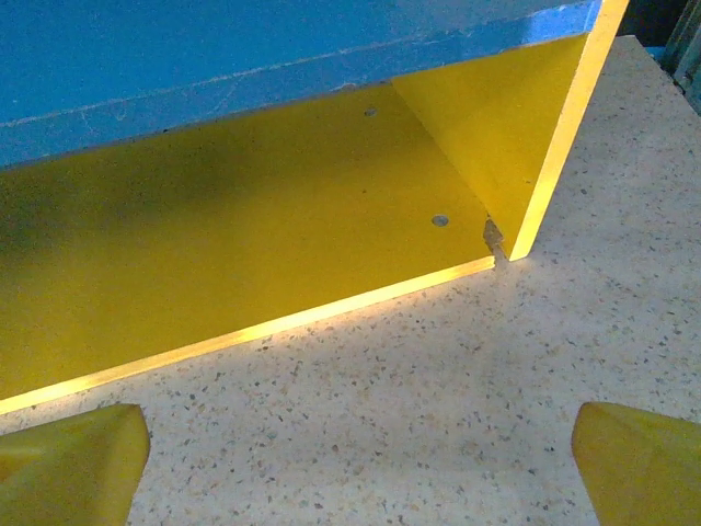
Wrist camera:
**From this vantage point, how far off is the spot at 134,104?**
12.3 centimeters.

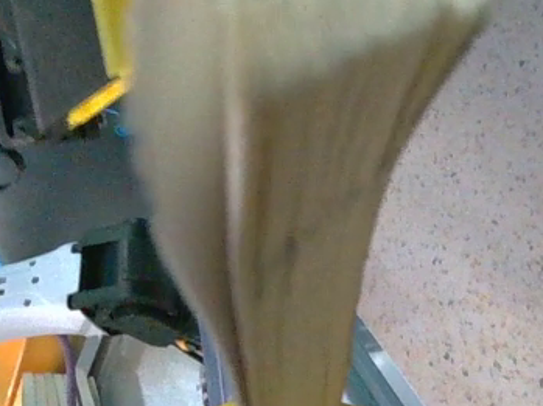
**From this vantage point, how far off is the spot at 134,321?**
45.5 centimeters.

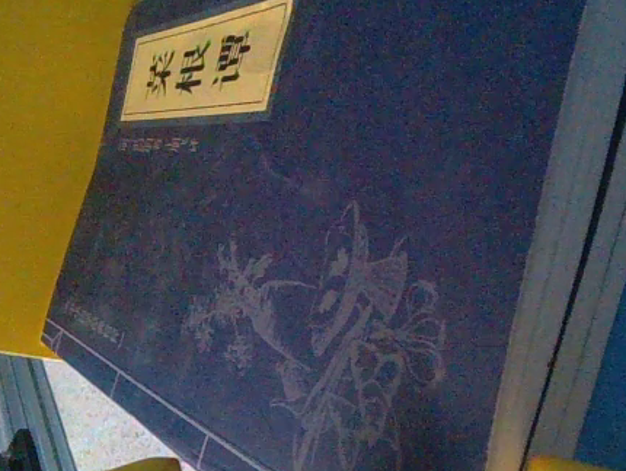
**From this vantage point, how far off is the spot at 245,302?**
12.8 centimeters.

